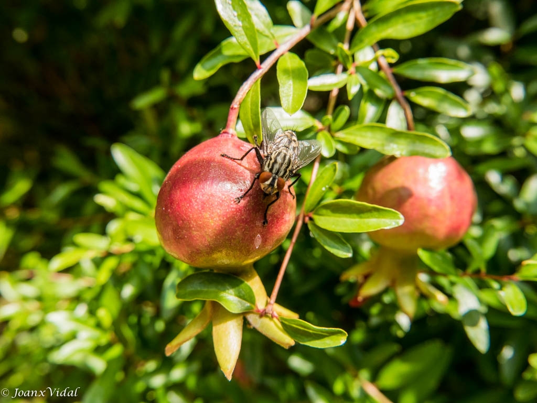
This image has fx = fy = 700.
In this image, the depth of the fly at column 278, row 158 is roughly 12 centimeters.
The actual length of the green leaf at column 394, row 140 is close to 2 centimeters.
Along the camera's viewing axis, the green leaf at column 394, row 140 is 14 centimeters out.
